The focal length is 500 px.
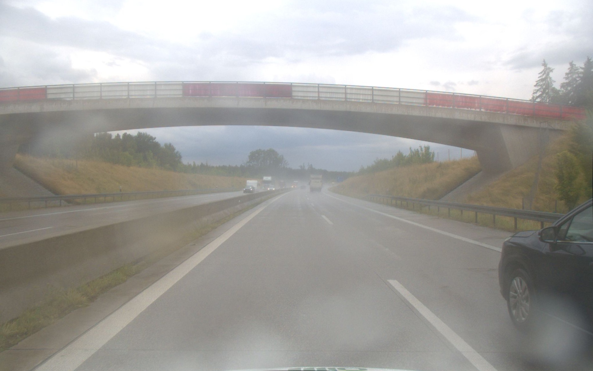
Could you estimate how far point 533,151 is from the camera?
3669 centimetres

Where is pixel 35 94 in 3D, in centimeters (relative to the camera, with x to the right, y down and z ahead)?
(-1942, -613, 3646)

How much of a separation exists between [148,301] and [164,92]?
32.0 metres

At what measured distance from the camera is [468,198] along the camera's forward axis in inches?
1330

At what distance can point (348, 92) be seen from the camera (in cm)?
3657

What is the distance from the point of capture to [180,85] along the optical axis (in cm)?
3651

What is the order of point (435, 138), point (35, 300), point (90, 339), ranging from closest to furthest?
1. point (90, 339)
2. point (35, 300)
3. point (435, 138)

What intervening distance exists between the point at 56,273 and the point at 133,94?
3232 cm

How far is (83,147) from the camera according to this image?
53.6 metres

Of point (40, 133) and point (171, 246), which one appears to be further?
point (40, 133)

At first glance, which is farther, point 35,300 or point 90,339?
point 35,300

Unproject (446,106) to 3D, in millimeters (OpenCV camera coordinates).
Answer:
(10631, -5339, 36637)

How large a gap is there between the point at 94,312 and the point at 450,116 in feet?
111

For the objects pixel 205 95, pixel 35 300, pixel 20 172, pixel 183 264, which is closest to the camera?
pixel 35 300

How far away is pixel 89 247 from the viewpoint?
25.4ft

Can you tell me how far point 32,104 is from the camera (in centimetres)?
3468

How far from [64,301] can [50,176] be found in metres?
43.5

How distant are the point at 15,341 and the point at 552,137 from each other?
127 feet

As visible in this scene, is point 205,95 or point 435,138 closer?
point 205,95

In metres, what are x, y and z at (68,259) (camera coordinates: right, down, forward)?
(-3.25, 1.02, 6.94)

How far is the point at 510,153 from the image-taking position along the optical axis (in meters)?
36.8

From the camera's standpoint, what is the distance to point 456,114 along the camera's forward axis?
119 feet

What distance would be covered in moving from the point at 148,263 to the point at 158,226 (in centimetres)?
238
